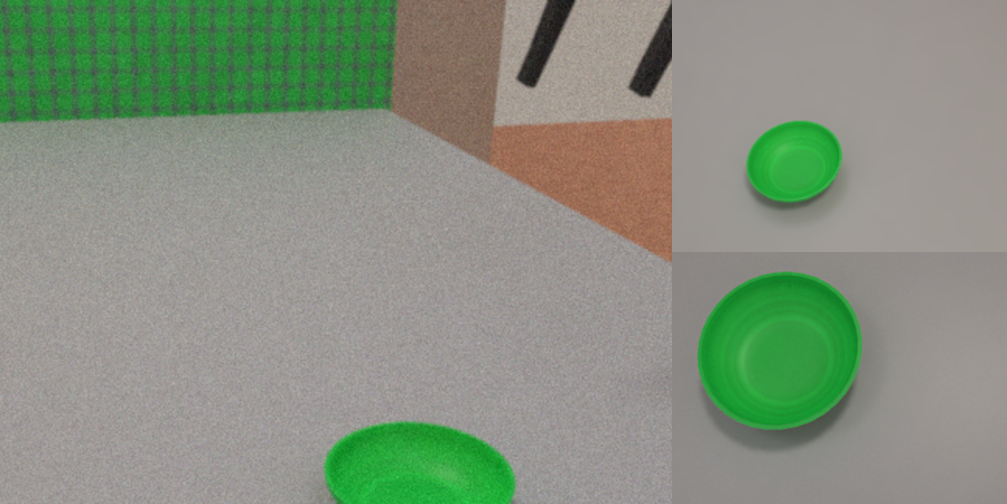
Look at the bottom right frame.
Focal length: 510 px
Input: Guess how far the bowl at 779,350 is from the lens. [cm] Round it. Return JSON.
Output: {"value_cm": 40}
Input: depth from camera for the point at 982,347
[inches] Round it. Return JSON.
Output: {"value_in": 15}
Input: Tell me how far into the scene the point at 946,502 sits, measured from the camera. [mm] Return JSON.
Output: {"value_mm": 358}
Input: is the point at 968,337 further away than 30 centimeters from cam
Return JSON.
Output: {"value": true}
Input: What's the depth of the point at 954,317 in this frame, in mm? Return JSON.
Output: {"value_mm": 399}
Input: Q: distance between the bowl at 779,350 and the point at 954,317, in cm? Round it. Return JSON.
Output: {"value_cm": 14}
